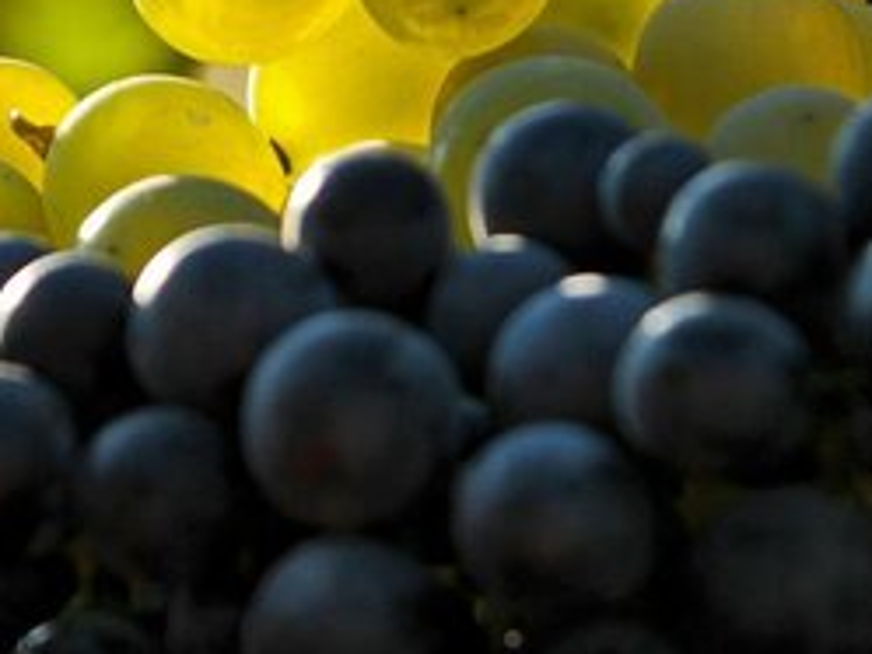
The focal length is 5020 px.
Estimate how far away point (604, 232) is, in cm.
36.7
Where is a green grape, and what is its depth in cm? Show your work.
Position in the image: (155, 145)
Opposite edges: (47, 159), (264, 134)
Span in the image = √((264 - 47)² + (159 - 134)²) = 218 px
Actual span ≈ 1.8 cm
Distance from the camera = focal length × actual span / span in the image = 5020 × 1.8 / 218 = 41.4 cm
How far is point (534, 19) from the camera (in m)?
0.41
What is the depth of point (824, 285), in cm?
35.0
